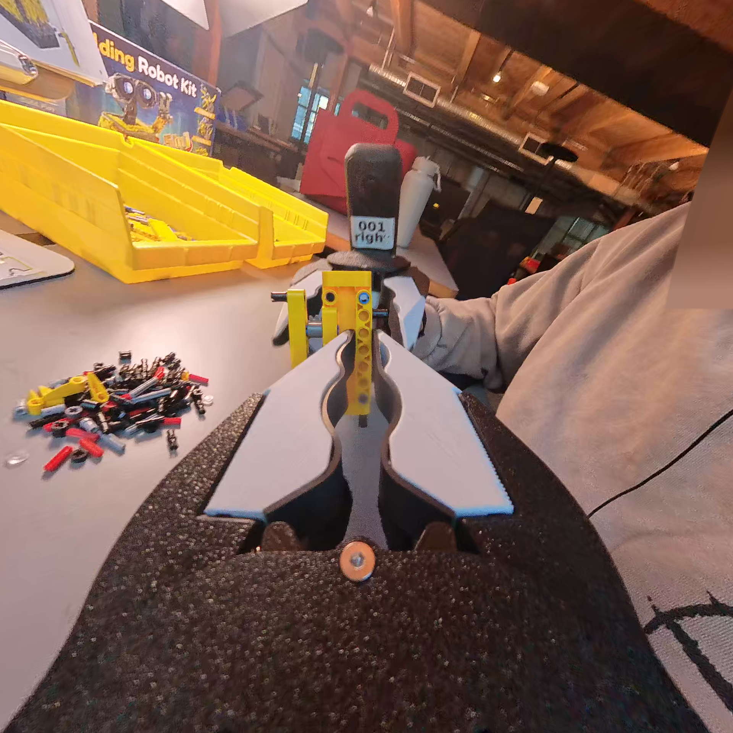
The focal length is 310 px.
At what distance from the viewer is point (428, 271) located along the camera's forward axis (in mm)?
818

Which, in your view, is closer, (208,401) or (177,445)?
(177,445)

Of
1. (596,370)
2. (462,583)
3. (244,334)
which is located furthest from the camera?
(244,334)

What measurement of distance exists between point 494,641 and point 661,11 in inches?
180.91

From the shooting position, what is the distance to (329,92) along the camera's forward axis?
15.388 ft

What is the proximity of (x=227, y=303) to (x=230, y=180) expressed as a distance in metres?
0.456

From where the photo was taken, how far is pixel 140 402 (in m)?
0.220

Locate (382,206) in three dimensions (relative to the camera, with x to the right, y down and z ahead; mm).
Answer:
(14, -135, 260)

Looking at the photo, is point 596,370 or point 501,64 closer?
point 596,370

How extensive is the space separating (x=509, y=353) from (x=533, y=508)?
368 millimetres

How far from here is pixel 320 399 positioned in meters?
0.093

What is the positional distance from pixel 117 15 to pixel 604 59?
4345mm

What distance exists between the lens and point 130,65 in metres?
0.471

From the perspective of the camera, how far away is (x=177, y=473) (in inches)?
2.80

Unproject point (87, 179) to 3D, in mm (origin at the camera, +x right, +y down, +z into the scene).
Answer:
(-264, -177, 291)

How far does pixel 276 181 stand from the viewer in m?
1.139

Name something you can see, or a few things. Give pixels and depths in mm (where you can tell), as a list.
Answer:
- yellow brick assembly [349,317]: 146 mm
- red bag [357,139]
- printed kit box [159,103]: 525 mm
- grey table [198,317]: 348 mm

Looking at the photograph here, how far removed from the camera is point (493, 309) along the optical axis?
428mm
